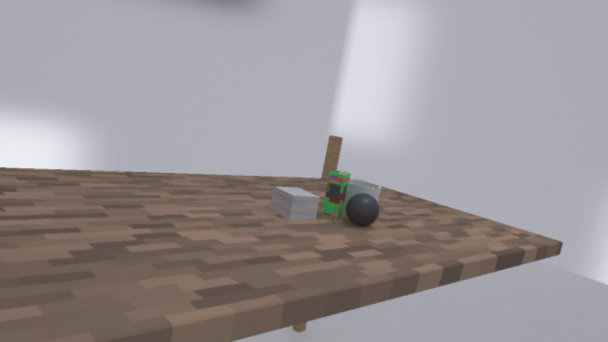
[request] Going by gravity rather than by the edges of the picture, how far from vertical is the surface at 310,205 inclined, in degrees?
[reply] 0°.
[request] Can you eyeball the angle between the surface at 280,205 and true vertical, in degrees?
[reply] 0°.
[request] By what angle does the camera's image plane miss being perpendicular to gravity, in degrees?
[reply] 82°.
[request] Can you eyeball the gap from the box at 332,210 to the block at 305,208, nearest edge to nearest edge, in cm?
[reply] 2.0cm.
